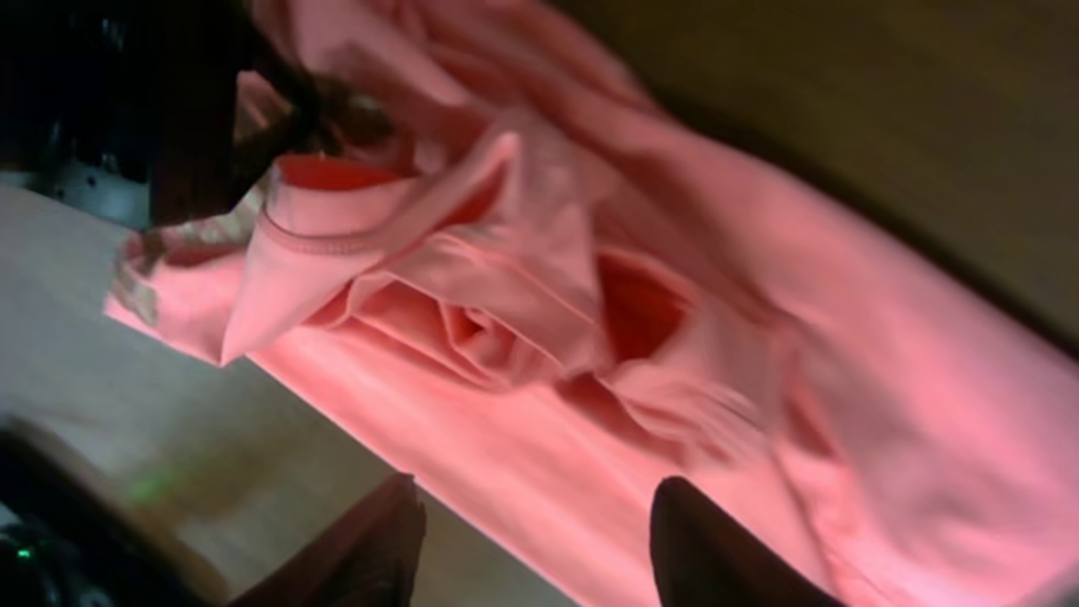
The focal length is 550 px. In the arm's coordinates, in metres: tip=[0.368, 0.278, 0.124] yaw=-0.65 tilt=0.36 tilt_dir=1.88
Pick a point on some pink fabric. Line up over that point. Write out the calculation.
Pink fabric: pixel (582, 314)
Where the gripper would land: (622, 339)
Gap right in the image ≈ -0.010 m
Gap up in the image ≈ 0.012 m
Image right, in the arm's axes = (cos(yaw), sin(yaw)) = (cos(-0.65), sin(-0.65)) = (0.796, -0.605)
Image up, in the arm's axes = (-sin(yaw), cos(yaw)) = (0.605, 0.796)
Move = gap right · image right + gap up · image up = -0.010 · (0.796, -0.605) + 0.012 · (0.605, 0.796) = (-0.001, 0.016) m
Goal = tip + move = (0.368, 0.278) + (-0.001, 0.016) = (0.367, 0.294) m
Distance to move = √((-0.001)² + 0.016²) = 0.016 m
Lined up before moving (within 0.02 m)? 0.016 < 0.02, so yes
